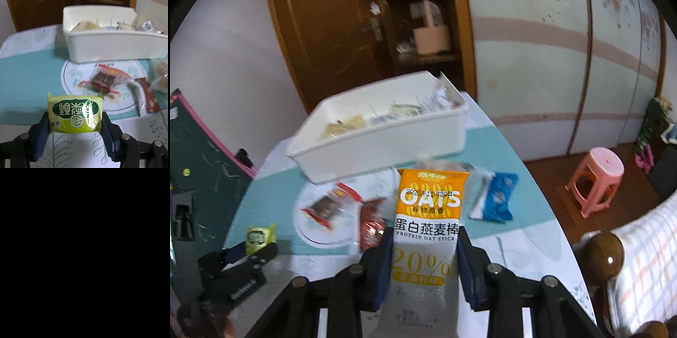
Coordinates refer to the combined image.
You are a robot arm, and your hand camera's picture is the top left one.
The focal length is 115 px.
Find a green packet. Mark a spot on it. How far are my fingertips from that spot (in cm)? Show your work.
Where the fingertips would meet: pixel (73, 115), depth ~ 13.1 cm
Green packet: pixel (75, 114), depth ~ 9.9 cm
Ahead = object depth - fingertip depth = 9.9 - 13.1 = -3.2 cm
Right of the fingertips ~ 0.2 cm
Down from the fingertips ~ -1.0 cm
Total distance = sqrt(ahead**2 + right**2 + down**2) = sqrt((-3.2)**2 + 0.2**2 + (-1.0)**2) = 3.4 cm
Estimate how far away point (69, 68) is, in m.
0.265
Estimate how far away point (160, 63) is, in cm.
21.2
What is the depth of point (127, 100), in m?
0.199
